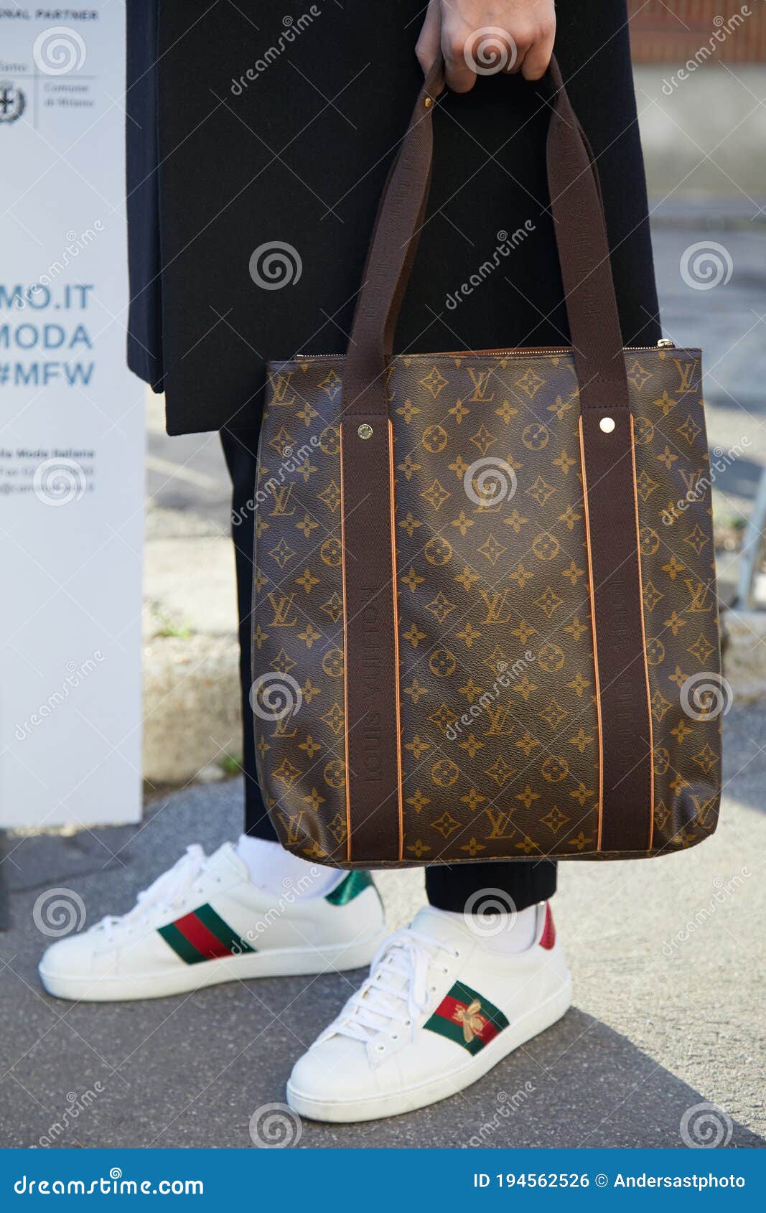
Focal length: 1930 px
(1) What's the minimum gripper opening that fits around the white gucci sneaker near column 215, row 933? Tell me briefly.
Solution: Best guess: 0.4 feet.
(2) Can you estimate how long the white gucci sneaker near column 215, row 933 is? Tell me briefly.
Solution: close to 0.9 feet
